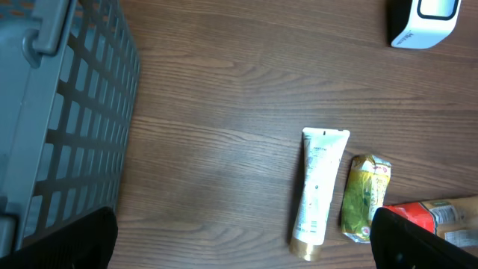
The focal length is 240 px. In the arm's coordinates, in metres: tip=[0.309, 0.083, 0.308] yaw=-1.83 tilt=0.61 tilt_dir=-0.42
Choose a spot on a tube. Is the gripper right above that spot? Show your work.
Tube: pixel (324, 140)
Where the gripper would land: (218, 182)
Offset right in the image: about 0.171 m
Offset up in the image: about 0.069 m
Image right, in the arm's axes = (cos(yaw), sin(yaw)) = (cos(-1.83), sin(-1.83)) = (-0.256, -0.967)
Image up, in the arm's axes = (-sin(yaw), cos(yaw)) = (0.967, -0.256)
Move = offset right * image right + offset up * image up = 0.171 * (-0.256, -0.967) + 0.069 * (0.967, -0.256) = (0.023, -0.183) m
Goal = tip + move = (0.309, 0.083) + (0.023, -0.183) = (0.332, -0.100) m
Length of the move = sqrt(0.023^2 + (-0.183)^2) = 0.184 m
Lined up (within 0.02 m)? 0.184 >= 0.02, so no
